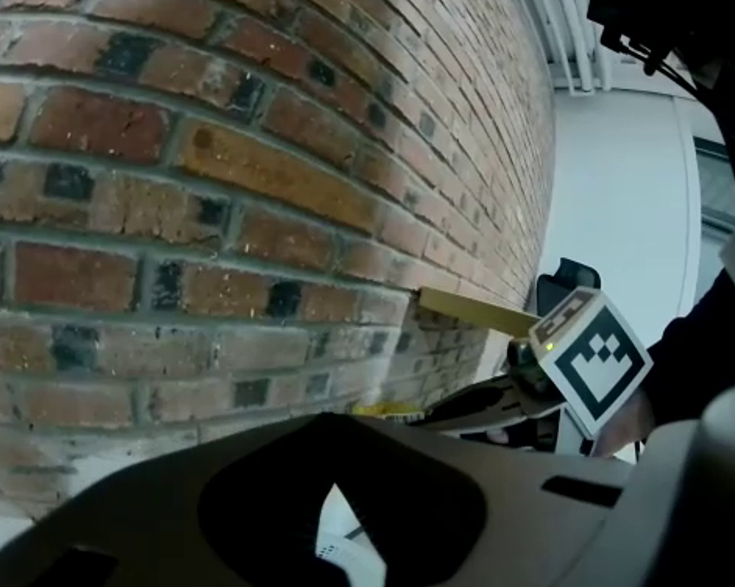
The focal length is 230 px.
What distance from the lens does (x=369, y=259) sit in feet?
1.011

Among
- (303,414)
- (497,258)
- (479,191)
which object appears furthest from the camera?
(497,258)

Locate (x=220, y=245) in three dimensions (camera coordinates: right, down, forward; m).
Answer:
(-0.124, -0.042, 0.175)

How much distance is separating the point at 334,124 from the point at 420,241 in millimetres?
222

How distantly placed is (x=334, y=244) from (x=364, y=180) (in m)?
0.087

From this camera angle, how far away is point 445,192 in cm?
40.4

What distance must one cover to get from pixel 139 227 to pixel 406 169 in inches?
12.62

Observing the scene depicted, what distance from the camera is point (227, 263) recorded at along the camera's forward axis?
18.2cm

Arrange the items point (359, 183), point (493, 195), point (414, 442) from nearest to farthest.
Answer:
point (414, 442), point (359, 183), point (493, 195)

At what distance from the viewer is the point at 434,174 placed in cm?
36.8

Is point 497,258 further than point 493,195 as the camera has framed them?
Yes

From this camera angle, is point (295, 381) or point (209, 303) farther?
point (295, 381)

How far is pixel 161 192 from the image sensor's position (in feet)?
0.425

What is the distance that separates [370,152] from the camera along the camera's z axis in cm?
26.4

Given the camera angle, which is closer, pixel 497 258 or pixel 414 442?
pixel 414 442

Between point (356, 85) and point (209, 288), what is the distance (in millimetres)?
274

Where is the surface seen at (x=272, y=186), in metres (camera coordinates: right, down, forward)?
(-0.084, -0.099, 0.193)

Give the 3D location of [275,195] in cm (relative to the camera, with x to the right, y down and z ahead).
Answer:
(-8.3, -9.2, 19.8)

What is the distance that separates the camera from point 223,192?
0.541 feet

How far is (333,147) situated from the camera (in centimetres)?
22.7

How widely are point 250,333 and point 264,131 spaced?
19.2cm

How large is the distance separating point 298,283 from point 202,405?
0.167 m

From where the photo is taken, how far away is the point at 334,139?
0.226 meters
